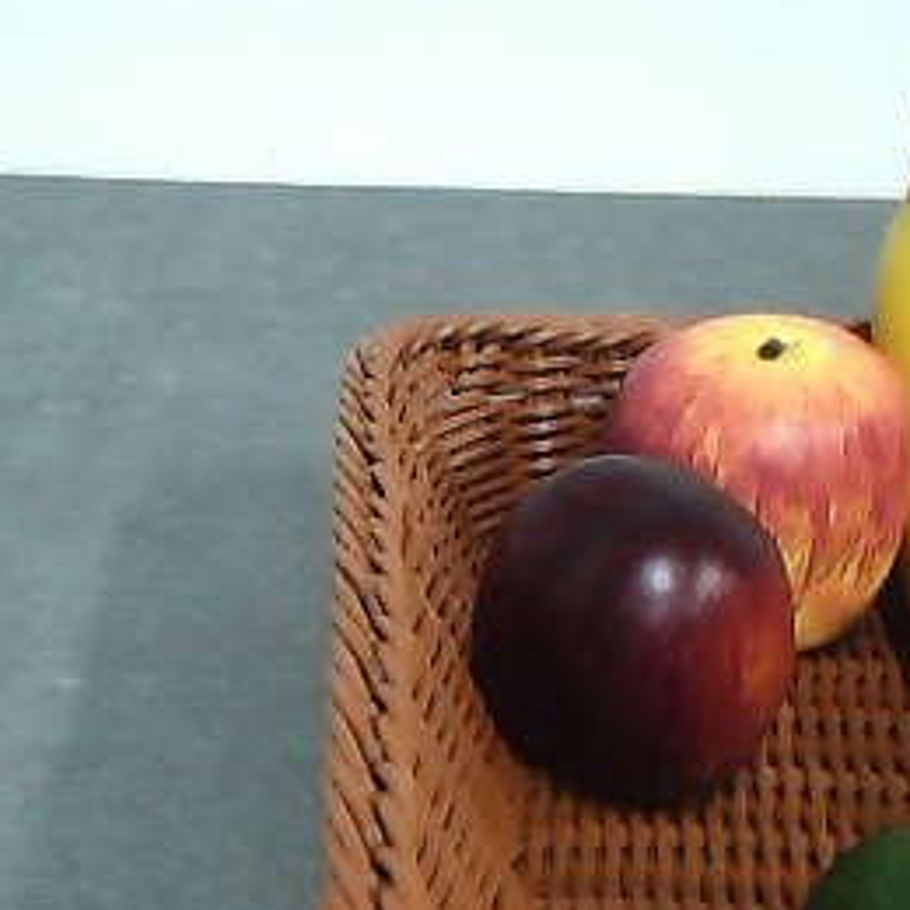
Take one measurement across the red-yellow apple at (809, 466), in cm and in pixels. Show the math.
Actual size ≈ 6.9 cm
Edge pixels: (681, 331), (895, 557)
Apparent size = √((895 − 681)² + (557 − 331)²) = 311 px
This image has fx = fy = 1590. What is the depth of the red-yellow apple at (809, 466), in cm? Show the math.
Depth = focal length × actual size ÷ apparent size = 1590 × 6.9 ÷ 311 = 35.3 cm
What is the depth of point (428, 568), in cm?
32.9
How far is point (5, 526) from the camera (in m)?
0.429
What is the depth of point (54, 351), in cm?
53.7
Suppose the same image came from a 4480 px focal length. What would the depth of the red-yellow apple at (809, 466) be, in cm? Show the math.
Depth = focal length × actual size ÷ apparent size = 4480 × 6.9 ÷ 311 = 99.4 cm
